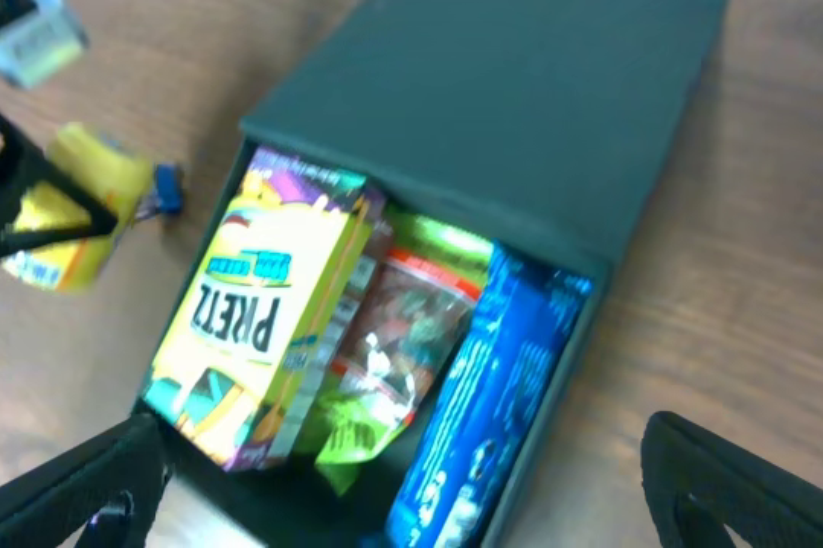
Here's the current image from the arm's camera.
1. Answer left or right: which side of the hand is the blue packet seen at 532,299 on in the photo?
right
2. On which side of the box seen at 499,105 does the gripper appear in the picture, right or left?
left
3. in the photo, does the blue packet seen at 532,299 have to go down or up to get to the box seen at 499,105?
up
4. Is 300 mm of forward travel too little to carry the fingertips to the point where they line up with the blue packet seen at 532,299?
no
